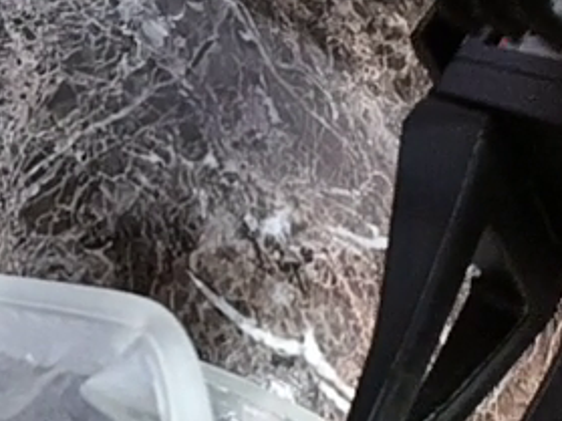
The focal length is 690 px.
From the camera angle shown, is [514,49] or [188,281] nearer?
[514,49]

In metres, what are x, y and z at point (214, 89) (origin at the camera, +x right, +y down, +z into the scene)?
(-0.023, -0.043, 0.241)

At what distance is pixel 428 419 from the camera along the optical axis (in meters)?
0.136

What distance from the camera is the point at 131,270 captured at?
0.197 m

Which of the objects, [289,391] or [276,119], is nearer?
[289,391]

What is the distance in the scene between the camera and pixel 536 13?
0.271ft

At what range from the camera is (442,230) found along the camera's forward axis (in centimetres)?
12.0

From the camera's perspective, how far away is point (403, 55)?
0.313 metres

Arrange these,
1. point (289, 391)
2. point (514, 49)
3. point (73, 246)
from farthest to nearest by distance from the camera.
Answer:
point (289, 391), point (73, 246), point (514, 49)

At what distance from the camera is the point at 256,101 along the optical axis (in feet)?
0.818

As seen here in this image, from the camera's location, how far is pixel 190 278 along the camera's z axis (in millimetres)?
207

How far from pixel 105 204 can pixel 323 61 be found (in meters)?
0.120

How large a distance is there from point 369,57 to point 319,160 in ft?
0.224

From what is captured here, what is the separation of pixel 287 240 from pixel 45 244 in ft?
0.273

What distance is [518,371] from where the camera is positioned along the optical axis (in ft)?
0.911

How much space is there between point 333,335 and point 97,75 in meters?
0.116

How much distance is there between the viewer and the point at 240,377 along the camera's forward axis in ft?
0.670

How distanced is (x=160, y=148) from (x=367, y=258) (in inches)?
3.39

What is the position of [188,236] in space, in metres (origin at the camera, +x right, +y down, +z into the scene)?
(-0.029, 0.008, 0.212)

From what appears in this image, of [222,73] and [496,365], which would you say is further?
[222,73]

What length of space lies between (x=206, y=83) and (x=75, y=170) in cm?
6.3

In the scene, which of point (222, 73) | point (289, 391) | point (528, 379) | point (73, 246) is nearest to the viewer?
point (73, 246)

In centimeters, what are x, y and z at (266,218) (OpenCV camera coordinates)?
(-0.5, 0.3, 23.2)
